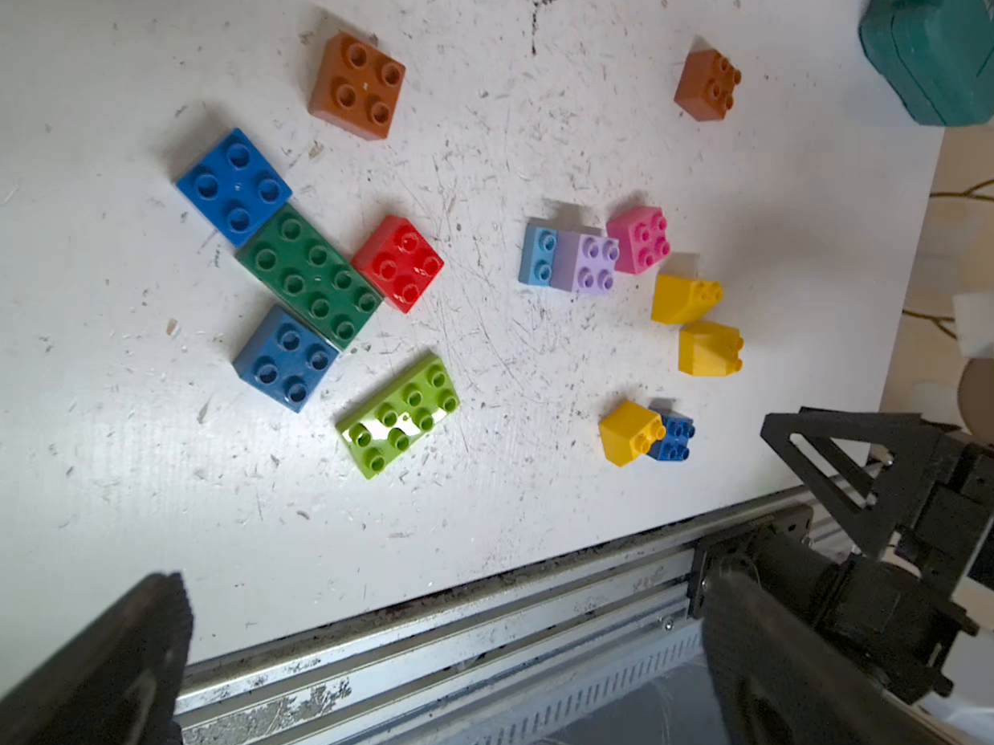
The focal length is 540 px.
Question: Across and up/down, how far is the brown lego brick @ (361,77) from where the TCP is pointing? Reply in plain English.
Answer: Needs 1.4 inches to the left and 2.5 inches up to point at the brown lego brick @ (361,77).

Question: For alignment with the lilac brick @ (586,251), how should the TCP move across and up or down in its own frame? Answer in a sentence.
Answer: To center the lilac brick @ (586,251) on the tool axis, the gripper moves 3.0 inches to the right and 0.9 inches down.

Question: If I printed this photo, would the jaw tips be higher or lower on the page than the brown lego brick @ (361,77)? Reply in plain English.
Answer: In the photo, the jaw tips appear lower than the brown lego brick @ (361,77).

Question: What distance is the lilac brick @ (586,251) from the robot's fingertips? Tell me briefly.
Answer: approx 8.9 inches

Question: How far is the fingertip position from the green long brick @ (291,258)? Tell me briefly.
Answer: 6.6 inches, roughly.

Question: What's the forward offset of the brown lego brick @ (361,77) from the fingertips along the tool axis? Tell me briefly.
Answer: 7.1 inches forward.

